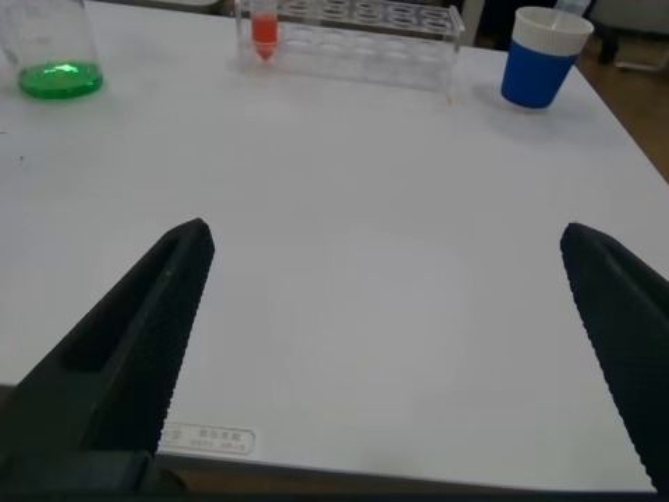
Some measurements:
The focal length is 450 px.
(1) What is the Euclidean distance between the surface at (78,253) and the surface at (91,207) (inches)?
Solution: 1.9
(2) What is the Euclidean distance between the surface at (21,311) and the surface at (487,446) (inches)?
Solution: 10.5
(3) What is the Euclidean distance between the surface at (602,36) and the surface at (261,354) (inches)?
Solution: 125.6
(4) From where the camera stands, is the surface at (602,36) or the surface at (261,354) closer?
Solution: surface at (261,354)
(5) Figure out whether the surface at (21,311) or the surface at (487,446) is nearer the camera.
Solution: surface at (487,446)
